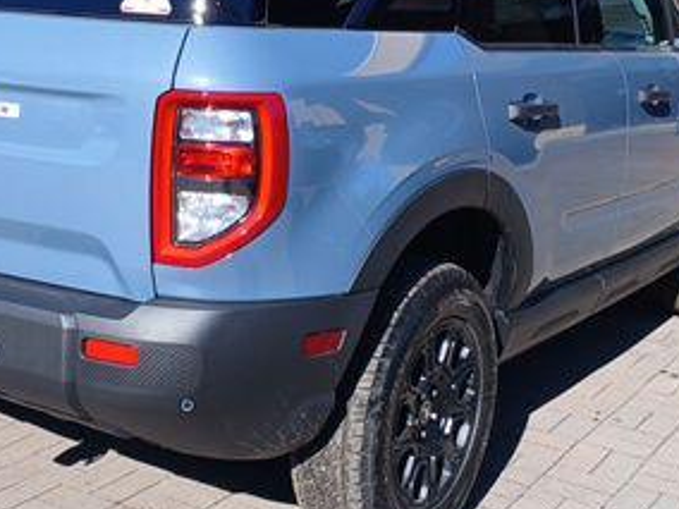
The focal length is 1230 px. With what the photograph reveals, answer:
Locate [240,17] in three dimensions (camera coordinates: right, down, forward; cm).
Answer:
(-23, -55, 287)

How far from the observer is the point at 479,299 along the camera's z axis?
3.69 metres

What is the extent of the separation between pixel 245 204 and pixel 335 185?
0.29 m

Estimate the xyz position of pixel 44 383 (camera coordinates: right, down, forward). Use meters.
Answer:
(-0.72, 0.32, 2.98)

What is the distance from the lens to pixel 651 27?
5.22 metres

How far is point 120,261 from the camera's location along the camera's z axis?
114 inches

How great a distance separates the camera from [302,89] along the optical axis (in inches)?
114

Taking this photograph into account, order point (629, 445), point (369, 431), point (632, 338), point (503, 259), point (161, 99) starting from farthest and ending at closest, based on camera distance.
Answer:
point (632, 338), point (629, 445), point (503, 259), point (369, 431), point (161, 99)

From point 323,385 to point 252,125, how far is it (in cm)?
71

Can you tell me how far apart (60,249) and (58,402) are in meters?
0.38

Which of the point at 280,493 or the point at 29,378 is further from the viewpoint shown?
the point at 280,493

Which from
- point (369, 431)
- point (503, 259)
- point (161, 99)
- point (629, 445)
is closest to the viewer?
point (161, 99)

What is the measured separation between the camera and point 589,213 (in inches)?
175

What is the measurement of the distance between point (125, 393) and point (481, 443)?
4.61 feet

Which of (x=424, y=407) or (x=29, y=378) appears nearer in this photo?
(x=29, y=378)

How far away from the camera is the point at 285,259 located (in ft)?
9.56

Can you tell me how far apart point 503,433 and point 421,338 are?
1.37m

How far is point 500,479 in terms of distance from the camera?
427cm

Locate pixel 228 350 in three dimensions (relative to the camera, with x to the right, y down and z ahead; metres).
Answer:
(-0.26, 0.22, 2.86)

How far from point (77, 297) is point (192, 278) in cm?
32

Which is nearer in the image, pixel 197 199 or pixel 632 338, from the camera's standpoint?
pixel 197 199

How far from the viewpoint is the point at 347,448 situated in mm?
3313

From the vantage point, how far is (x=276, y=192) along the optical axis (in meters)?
2.84
